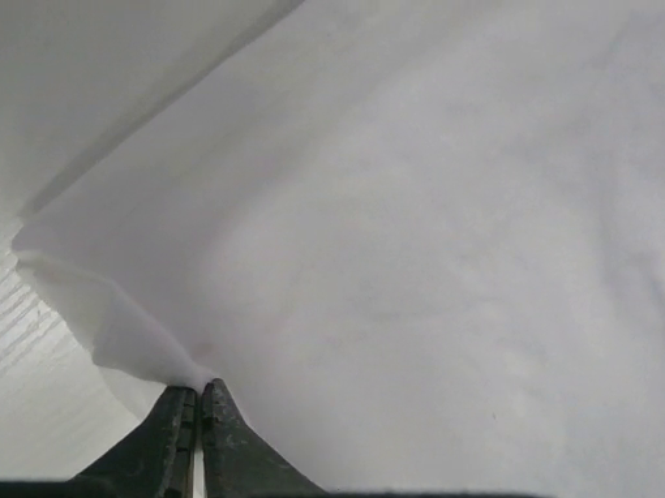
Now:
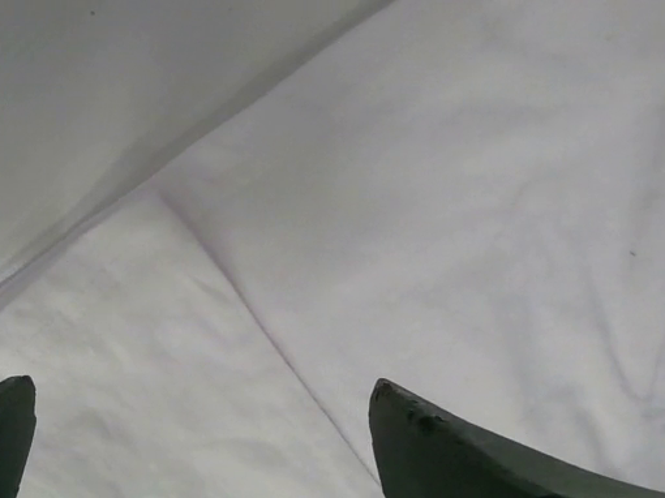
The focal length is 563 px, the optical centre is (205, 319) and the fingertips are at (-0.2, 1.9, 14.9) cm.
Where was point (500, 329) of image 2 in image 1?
[589, 186]
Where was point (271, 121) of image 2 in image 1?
out of view
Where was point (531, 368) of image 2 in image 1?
[614, 227]
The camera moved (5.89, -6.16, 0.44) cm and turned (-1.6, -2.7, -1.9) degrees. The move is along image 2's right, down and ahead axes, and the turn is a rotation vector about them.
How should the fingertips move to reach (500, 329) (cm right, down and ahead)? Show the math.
Same point in image 1: (589, 186)
Lens distortion: small
Without the rotation = (589, 186) rotated by (1.6, 2.7, 1.9) degrees = (637, 178)
Parallax in y = 178 - 329 = -151 px
Pixels from centre = 178 - 319 = -141 px
Depth = (focal length * move down - pixels from centre * move ahead) / parallax = (563 * (-6.16) - (-141) * 0.44) / (-151) = (-3468.08 - (-62.04)) / (-151) = -3406.04 / (-151) = 22.6 cm
Right of the camera: about 12.0 cm
Down from the camera: about 0.4 cm
Offset = (right, down, depth) - fingertips = (12.0, 0.4, 22.6) - (-0.2, 1.9, 14.9) = (12.2, -1.5, 7.7) cm
Between the fingers? no
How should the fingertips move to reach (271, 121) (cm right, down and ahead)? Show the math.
Same point in image 1: out of view, so can't triangulate
Estimated depth: about 17.6 cm
Right of the camera = (x - centre x) * depth / focal length = (271 - 205) * 17.6 / 563 = 2.1 cm
Down from the camera = (y - centre y) * depth / focal length = (121 - 319) * 17.6 / 563 = -6.2 cm
Offset = (right, down, depth) - fingertips = (2.1, -6.2, 17.6) - (-0.2, 1.9, 14.9) = (2.3, -8.1, 2.7) cm
Between the fingers? no
